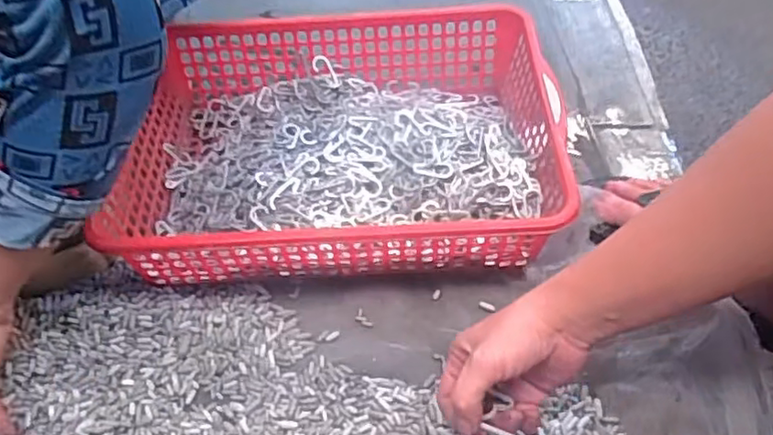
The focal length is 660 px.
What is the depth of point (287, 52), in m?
0.590
